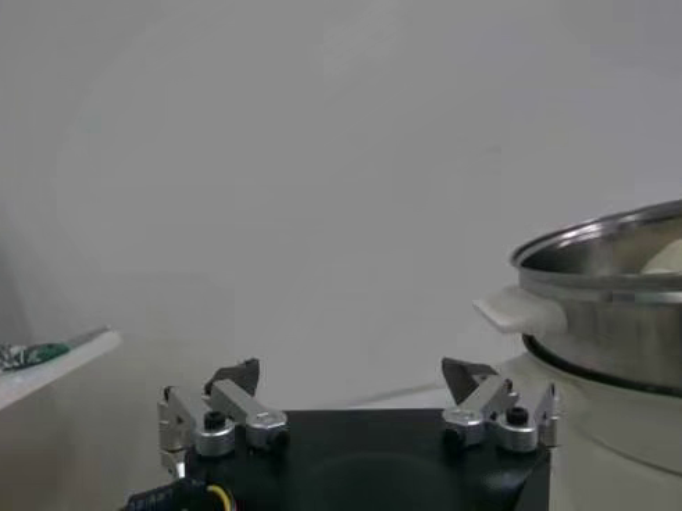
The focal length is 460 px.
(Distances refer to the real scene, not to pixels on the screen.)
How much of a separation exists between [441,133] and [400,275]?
21.4 cm

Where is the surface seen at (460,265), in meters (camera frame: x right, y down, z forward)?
(0.176, 0.015, 0.683)

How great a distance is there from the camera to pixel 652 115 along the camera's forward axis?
0.625 m

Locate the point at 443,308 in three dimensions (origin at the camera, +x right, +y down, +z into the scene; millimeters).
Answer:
(154, 80, 693)

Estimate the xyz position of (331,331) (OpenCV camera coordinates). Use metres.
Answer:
(-0.016, 0.118, 0.717)

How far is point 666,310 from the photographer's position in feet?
0.839

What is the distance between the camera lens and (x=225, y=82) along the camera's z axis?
2.250 feet

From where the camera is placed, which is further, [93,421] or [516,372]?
[93,421]

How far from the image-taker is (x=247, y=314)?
28.71 inches

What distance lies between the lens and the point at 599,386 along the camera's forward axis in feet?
0.976

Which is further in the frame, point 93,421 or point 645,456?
point 93,421

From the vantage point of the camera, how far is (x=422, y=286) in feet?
2.273

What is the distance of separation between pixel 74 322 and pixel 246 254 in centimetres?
33.6

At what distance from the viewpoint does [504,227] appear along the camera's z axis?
2.193ft

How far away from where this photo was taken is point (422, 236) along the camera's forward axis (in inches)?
26.89

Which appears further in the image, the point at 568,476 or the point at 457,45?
the point at 457,45

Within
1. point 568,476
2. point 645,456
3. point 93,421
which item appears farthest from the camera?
point 93,421

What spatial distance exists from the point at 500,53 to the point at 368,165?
0.236m

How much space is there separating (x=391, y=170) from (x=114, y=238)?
462mm

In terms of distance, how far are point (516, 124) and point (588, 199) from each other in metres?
0.146

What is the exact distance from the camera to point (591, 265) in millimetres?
444

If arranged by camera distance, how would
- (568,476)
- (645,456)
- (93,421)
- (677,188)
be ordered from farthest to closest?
(93,421)
(677,188)
(568,476)
(645,456)

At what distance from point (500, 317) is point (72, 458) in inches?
32.59
